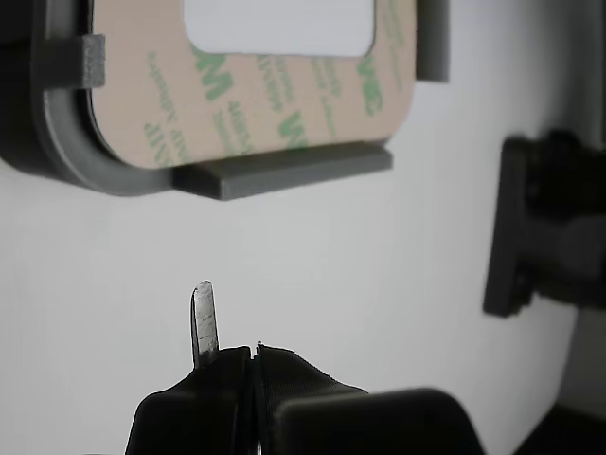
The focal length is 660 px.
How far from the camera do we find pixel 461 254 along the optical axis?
19.74 inches

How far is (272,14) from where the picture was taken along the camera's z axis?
0.200 m

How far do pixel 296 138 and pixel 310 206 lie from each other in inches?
4.69

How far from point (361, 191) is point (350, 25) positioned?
0.150 m

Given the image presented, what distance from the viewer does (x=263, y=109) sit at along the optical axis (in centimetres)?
20.4

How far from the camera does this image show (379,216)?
392 mm

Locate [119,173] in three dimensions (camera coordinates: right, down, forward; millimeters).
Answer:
(-54, -19, 173)

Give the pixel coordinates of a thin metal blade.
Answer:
[204, 323]

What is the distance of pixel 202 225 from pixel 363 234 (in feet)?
0.425

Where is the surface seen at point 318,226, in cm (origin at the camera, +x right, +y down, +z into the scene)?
(0.3, -0.8, 34.5)

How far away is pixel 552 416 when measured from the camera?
0.920 m

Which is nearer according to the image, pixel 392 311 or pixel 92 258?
pixel 92 258

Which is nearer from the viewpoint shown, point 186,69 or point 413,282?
point 186,69

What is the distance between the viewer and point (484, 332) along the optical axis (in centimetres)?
57.9

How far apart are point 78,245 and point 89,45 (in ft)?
0.356

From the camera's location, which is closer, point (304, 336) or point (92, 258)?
point (92, 258)

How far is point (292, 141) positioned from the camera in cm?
21.7

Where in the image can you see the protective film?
(265,114)

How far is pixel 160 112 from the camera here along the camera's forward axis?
6.75 inches
